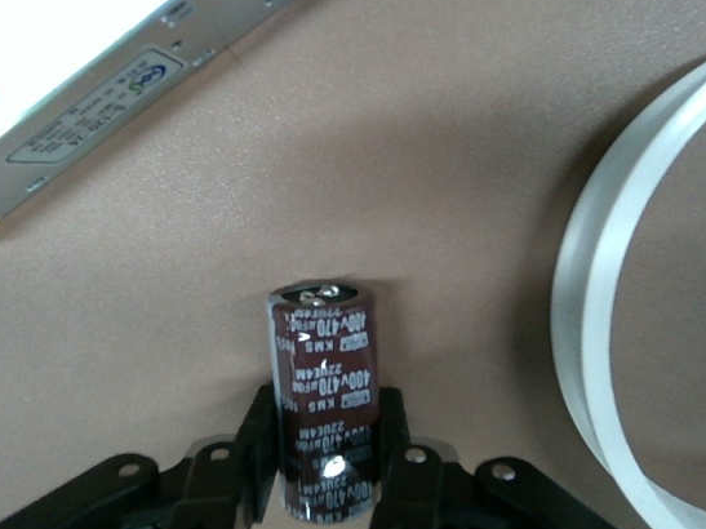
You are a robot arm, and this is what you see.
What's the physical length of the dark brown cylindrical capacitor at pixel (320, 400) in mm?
I'd guess 65 millimetres.
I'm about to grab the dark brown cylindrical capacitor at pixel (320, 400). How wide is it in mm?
I'd say 29 millimetres.
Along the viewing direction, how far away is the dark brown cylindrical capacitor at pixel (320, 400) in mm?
Somewhere near 131 millimetres.
